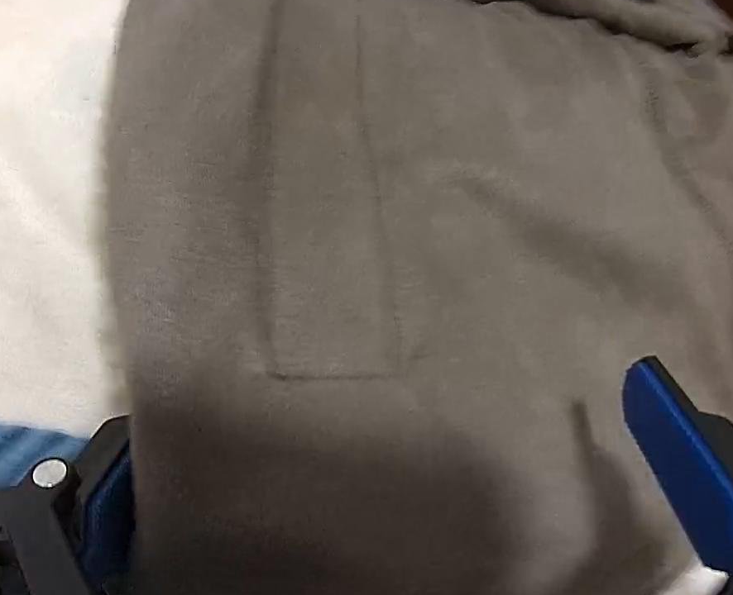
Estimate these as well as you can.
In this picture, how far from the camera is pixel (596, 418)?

5.4 in.

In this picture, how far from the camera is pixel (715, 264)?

7.8 in.

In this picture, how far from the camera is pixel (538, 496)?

4.7 in.

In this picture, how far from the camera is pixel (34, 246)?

4.8 in.

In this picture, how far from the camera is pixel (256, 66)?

5.1 in.

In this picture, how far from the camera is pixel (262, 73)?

5.2 in.

